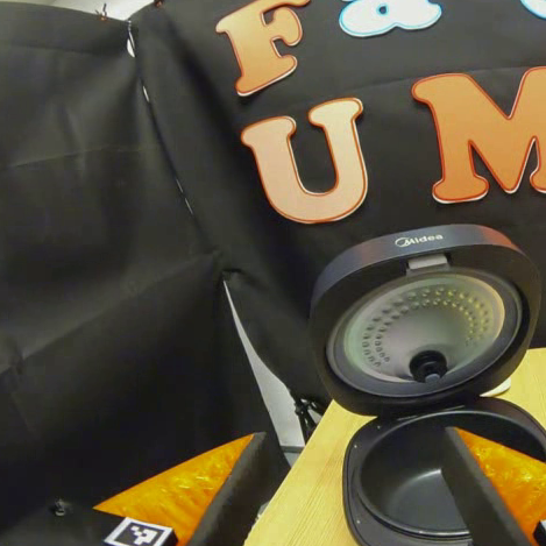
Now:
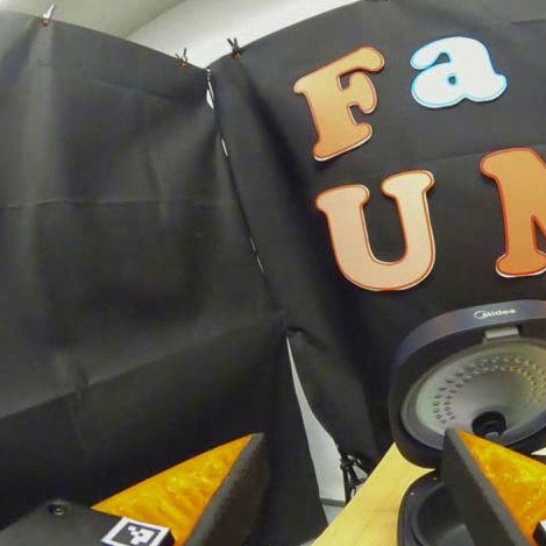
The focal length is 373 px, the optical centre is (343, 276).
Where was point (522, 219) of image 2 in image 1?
[458, 143]
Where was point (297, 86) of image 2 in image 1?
[219, 26]
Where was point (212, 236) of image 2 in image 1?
[135, 185]
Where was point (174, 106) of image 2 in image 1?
[91, 60]
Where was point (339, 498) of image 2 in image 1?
[298, 445]
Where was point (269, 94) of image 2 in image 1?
[191, 37]
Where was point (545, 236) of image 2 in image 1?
[483, 161]
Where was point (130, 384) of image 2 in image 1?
[65, 350]
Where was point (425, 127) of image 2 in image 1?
[353, 56]
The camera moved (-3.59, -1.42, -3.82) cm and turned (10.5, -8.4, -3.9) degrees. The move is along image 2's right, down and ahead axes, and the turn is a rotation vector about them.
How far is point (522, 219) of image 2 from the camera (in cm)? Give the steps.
In image 1: (458, 143)
Lens distortion: too large to triangulate
Depth ≈ 76.1 cm
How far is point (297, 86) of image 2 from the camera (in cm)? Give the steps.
In image 1: (219, 26)
Lens distortion: too large to triangulate
Depth ≈ 100.8 cm
